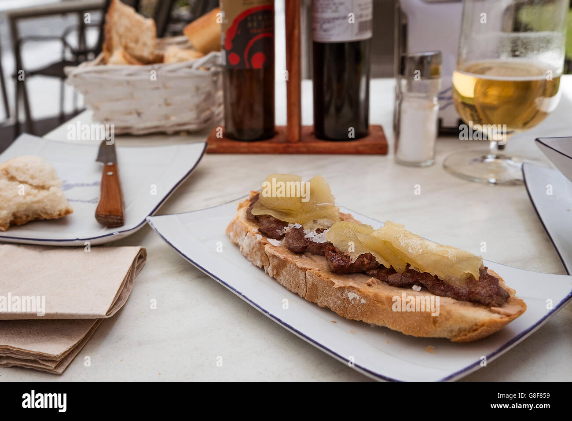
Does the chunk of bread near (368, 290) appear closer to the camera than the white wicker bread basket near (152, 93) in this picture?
yes
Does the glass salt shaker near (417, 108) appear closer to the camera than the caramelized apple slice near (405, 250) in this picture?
no
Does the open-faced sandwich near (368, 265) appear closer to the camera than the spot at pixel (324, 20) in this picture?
yes
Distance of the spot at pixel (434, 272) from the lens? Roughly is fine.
approx. 46 centimeters
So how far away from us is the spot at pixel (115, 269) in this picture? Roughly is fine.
approx. 52 centimeters
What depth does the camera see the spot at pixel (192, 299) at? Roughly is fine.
approx. 51 centimeters
